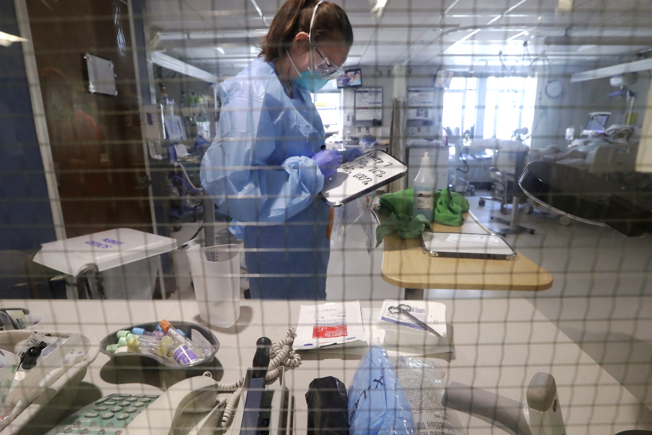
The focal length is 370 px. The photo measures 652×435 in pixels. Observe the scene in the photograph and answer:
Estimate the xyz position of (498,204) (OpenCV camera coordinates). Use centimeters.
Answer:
(231, -16, 490)

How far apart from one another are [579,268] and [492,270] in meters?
2.18

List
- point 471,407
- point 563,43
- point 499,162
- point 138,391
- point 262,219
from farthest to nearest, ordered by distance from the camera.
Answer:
point 499,162 > point 563,43 > point 262,219 > point 138,391 > point 471,407

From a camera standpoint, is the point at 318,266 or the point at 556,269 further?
the point at 556,269

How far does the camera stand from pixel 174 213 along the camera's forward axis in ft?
10.2

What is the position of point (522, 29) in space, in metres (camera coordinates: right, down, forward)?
(1.63, -1.56, 3.07)

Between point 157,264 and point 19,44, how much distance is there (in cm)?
120

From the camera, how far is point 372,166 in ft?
3.10

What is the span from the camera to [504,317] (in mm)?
818

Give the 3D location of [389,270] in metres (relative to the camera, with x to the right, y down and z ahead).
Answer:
(0.18, 0.15, 1.03)

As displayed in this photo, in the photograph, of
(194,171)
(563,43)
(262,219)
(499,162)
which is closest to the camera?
(262,219)

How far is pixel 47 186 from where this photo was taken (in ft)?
5.98

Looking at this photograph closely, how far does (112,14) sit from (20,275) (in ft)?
6.12

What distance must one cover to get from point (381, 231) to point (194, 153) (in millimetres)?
1538

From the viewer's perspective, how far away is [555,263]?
2699 mm

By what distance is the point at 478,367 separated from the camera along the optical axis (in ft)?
1.87

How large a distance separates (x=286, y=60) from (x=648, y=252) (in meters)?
2.72

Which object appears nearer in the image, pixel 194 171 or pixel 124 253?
pixel 124 253

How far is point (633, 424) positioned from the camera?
528 millimetres

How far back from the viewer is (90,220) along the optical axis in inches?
84.7

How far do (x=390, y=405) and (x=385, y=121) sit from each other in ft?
21.1

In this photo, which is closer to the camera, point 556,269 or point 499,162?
point 556,269

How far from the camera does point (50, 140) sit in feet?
5.94
